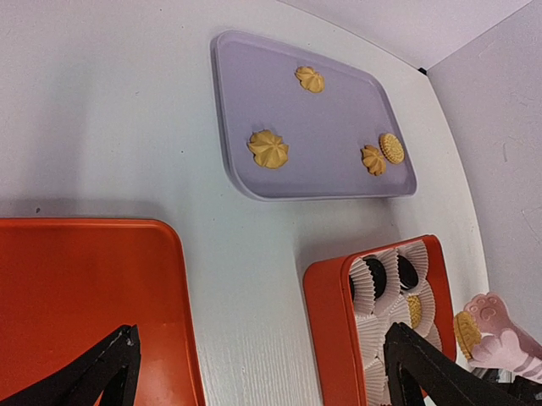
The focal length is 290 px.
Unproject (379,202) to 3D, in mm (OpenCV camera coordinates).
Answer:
(155, 6, 362)

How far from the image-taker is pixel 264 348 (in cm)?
22.9

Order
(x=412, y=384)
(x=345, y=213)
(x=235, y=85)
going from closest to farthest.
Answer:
(x=412, y=384), (x=235, y=85), (x=345, y=213)

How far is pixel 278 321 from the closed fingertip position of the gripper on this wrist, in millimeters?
162

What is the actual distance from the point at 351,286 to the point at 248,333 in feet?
0.382

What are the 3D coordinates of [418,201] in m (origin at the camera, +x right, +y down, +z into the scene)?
(0.248, 0.006, 0.414)

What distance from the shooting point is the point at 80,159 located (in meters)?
0.201

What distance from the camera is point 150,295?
0.197 m

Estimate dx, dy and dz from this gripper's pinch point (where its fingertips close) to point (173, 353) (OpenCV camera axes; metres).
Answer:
(-0.068, 0.065, 0.097)

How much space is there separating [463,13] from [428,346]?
731mm

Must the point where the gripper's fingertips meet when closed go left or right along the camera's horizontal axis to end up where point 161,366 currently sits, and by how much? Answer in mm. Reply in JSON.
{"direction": "left", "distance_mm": 76}

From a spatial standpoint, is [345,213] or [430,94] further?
[430,94]

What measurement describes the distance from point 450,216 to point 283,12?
1.535 feet

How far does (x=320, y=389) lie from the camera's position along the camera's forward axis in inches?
9.42

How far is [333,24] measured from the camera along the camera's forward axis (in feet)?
1.539

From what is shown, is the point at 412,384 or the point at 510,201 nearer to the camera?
the point at 412,384

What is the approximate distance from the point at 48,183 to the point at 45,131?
48 millimetres

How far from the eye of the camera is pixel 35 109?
18.9 centimetres

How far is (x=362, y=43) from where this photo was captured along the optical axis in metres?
0.501

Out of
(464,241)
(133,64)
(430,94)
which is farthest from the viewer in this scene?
(430,94)

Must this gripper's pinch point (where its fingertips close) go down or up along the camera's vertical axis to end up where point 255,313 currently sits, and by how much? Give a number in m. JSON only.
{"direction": "down", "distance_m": 0.047}

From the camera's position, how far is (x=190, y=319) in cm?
19.9

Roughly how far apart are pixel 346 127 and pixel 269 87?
12.1 centimetres

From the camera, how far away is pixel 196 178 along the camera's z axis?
0.248 meters

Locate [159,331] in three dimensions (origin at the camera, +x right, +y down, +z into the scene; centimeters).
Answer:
(-7.8, 10.0, 19.1)

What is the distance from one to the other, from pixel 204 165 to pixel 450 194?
1.582ft

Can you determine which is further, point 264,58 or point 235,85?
point 264,58
